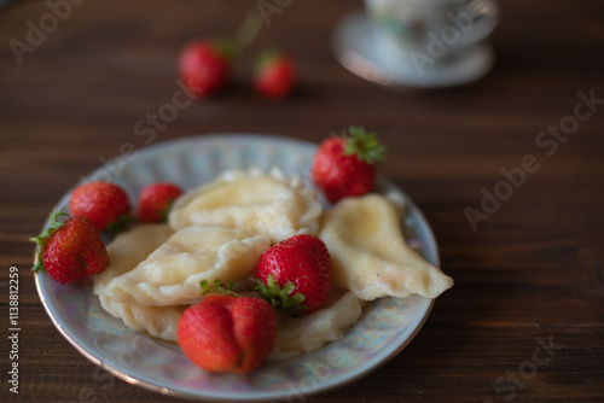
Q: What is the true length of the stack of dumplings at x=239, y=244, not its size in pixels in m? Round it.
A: 0.17 metres
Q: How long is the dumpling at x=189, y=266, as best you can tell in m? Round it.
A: 0.08 metres
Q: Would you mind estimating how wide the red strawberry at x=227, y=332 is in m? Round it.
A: 0.04 metres
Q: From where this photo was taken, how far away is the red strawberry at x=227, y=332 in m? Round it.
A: 0.39 metres
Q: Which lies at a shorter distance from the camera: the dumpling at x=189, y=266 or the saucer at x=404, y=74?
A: The dumpling
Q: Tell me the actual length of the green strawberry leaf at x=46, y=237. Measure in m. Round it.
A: 0.03 metres
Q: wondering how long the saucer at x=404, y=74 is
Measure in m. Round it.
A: 0.12 metres
